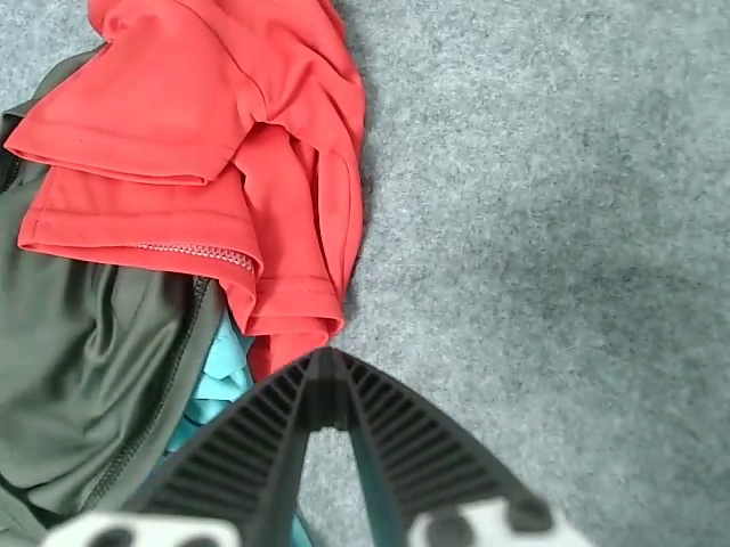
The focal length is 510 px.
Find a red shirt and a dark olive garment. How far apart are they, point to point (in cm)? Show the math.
Red shirt: pixel (201, 143), depth ≈ 22.8 cm
Dark olive garment: pixel (105, 344), depth ≈ 22.8 cm
Gap across the image ≈ 9.9 cm
Depth gap = 22.8 - 22.8 = 0.0 cm
Distance = √(gap across the image² + depth gap²) = √(9.9² + 0.0²) = 9.9 cm
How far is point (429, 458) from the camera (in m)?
0.089
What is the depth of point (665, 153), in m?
0.229
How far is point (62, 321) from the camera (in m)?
0.221
